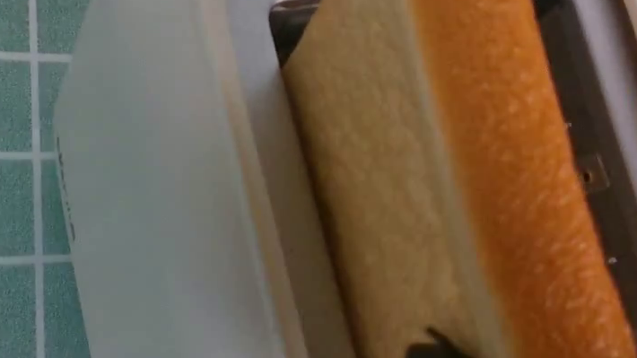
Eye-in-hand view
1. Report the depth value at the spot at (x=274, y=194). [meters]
0.148 meters
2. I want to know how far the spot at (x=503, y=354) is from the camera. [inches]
4.5 inches
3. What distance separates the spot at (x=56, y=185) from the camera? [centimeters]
29.4 centimeters
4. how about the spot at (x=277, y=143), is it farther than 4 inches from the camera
yes
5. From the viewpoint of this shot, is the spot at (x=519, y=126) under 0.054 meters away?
no
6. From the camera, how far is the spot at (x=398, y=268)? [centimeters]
13.8 centimeters
